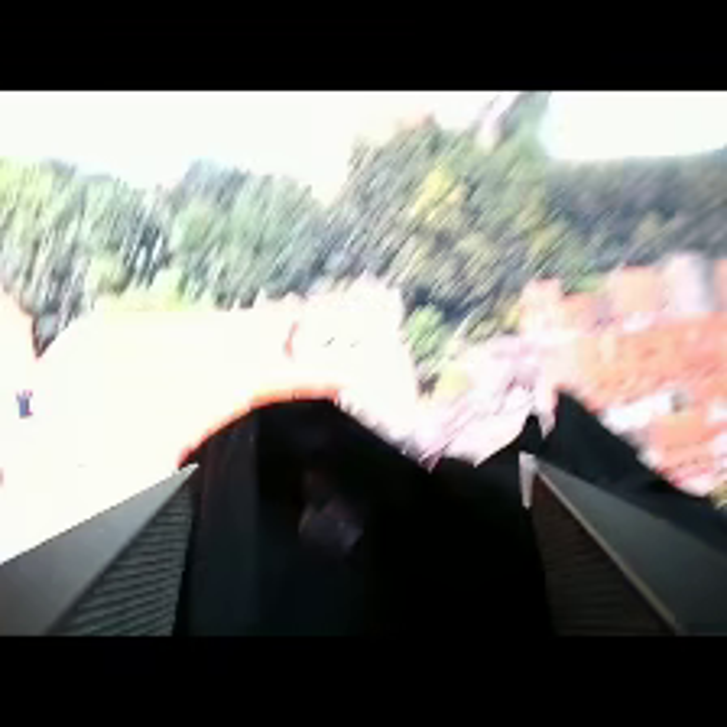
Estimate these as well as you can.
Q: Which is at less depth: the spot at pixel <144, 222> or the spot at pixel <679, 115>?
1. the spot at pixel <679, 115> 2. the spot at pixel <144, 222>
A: 2. the spot at pixel <144, 222>
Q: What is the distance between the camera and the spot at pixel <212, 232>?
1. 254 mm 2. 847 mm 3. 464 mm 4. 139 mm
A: 3. 464 mm
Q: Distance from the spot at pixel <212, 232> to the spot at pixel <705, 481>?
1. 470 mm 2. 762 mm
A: 1. 470 mm
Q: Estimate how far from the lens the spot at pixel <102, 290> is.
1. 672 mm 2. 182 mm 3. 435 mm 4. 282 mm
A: 3. 435 mm
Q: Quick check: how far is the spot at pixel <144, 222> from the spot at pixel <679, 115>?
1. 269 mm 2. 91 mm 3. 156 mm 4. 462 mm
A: 4. 462 mm
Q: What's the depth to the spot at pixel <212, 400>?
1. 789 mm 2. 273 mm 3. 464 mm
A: 3. 464 mm
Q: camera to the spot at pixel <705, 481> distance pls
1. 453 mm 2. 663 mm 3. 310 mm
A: 2. 663 mm
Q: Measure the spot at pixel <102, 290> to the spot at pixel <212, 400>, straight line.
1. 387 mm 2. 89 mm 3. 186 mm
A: 2. 89 mm
